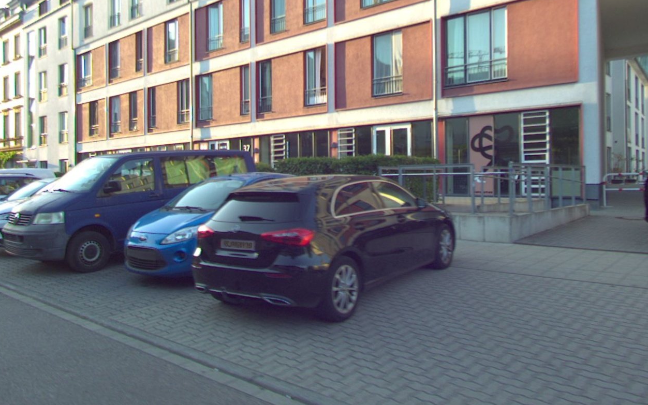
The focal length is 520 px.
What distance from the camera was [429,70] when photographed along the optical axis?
1828cm

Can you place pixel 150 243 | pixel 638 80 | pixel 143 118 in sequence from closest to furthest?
pixel 150 243 < pixel 143 118 < pixel 638 80

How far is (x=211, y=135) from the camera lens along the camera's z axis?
87.0 feet

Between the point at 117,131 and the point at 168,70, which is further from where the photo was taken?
the point at 117,131

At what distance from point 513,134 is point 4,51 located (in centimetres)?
4831

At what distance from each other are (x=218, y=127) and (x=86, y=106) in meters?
15.1

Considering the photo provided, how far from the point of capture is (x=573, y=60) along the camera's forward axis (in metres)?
15.2

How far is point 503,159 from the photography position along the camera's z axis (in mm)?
16857

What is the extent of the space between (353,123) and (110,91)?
20.3m

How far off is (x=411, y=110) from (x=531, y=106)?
4294mm

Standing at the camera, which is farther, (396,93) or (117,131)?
(117,131)

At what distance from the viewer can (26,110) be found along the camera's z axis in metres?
42.9

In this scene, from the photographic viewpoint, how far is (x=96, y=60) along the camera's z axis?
34.6m

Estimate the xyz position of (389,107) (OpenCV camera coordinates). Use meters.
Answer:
(2.47, -3.48, 19.45)

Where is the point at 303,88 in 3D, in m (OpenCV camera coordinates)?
(-0.89, -4.87, 22.31)

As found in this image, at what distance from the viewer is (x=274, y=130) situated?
23.5m

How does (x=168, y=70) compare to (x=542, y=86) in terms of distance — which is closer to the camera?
(x=542, y=86)

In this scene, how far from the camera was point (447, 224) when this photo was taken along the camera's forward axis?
753 centimetres

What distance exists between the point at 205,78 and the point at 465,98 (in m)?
15.2

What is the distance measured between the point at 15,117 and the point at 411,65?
40623 mm

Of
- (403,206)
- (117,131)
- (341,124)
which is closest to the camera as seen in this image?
(403,206)

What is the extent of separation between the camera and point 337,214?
543 cm

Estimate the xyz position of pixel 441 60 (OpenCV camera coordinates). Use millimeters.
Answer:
(4113, -4819, 17870)
